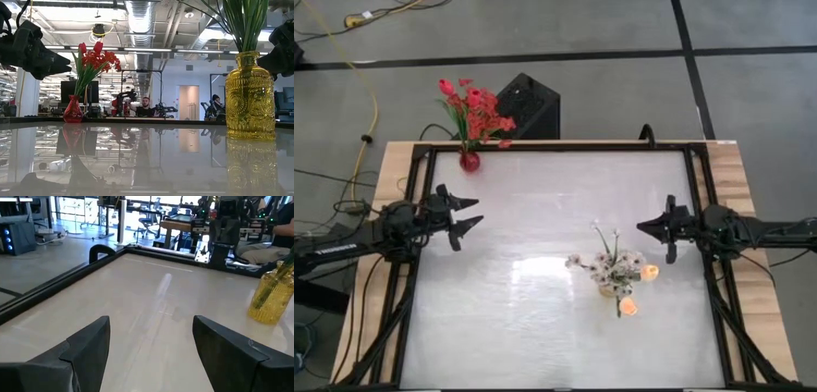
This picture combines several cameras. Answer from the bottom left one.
The gripper's remaining advance to be level with the yellow vase seen at (272, 293) is 26.5 centimetres.
Compared with the jaws, the yellow vase seen at (272, 293) is off to the right.
